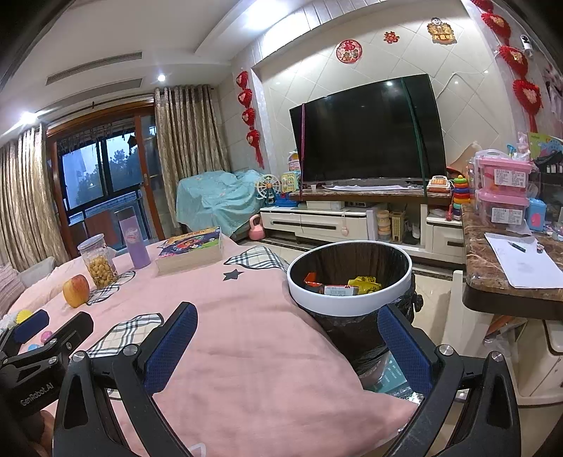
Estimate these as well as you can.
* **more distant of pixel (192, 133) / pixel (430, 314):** Pixel (192, 133)
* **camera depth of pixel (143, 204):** 11 ft
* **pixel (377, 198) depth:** 4 ft
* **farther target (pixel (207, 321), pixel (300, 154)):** Pixel (300, 154)
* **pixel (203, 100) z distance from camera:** 8 ft
